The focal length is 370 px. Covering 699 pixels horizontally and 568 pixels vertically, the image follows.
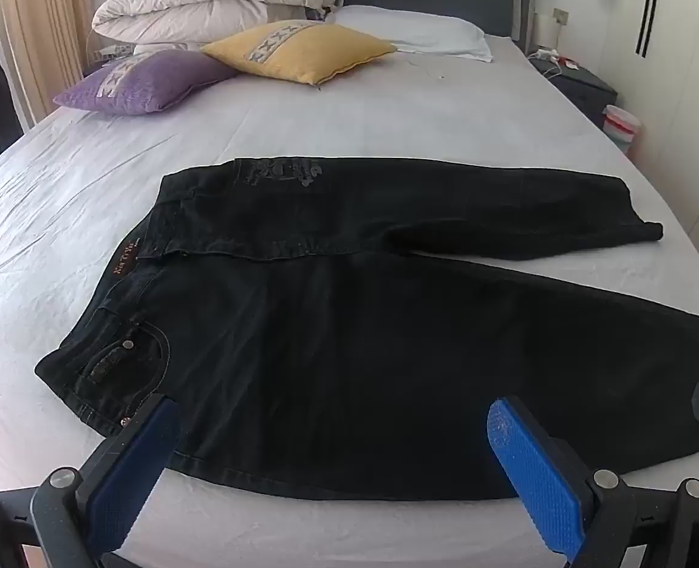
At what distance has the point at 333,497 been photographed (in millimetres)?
229

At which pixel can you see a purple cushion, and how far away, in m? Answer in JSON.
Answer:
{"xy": [150, 83], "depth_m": 0.688}

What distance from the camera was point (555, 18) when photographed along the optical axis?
60.14 inches

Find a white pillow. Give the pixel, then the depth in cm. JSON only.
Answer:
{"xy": [405, 31], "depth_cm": 125.4}

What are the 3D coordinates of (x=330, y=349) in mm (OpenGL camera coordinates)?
(-16, -54, -311)

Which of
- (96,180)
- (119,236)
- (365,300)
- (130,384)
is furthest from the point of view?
(96,180)

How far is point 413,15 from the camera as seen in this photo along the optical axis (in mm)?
1367

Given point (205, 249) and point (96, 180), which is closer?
point (205, 249)

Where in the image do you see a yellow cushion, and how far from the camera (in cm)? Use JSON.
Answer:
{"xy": [302, 50], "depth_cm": 80.2}

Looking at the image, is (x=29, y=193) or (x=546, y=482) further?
(x=29, y=193)

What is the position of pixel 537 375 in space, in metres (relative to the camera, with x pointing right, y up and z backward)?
(0.167, -0.079, -0.294)

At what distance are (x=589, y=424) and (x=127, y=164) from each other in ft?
2.549

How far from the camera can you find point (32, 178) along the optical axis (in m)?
0.589

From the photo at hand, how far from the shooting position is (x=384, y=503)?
241 mm

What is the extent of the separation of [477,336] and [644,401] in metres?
0.199

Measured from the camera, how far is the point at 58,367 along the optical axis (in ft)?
0.934

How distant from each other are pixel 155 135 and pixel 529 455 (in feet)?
2.687

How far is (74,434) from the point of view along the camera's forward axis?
256 millimetres

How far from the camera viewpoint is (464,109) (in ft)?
2.545

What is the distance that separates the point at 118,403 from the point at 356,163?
43.7cm
